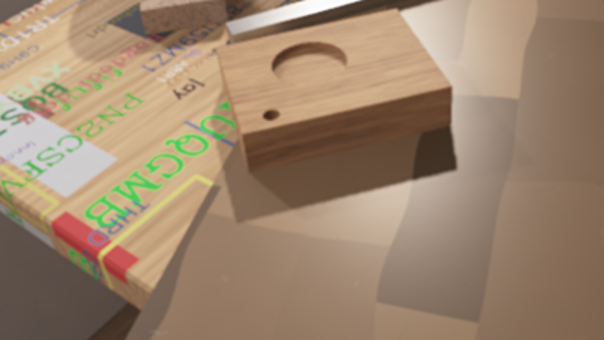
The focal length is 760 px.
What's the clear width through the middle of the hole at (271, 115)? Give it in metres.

about 0.010 metres

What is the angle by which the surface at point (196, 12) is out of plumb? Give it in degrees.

about 0 degrees

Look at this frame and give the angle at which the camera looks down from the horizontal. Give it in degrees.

about 42 degrees

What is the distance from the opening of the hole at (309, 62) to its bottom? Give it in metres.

about 0.005 metres

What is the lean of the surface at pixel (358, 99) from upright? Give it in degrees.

about 89 degrees

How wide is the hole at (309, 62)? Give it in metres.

about 0.047 metres

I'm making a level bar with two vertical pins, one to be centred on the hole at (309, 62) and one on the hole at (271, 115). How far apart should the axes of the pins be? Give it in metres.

about 0.054 metres

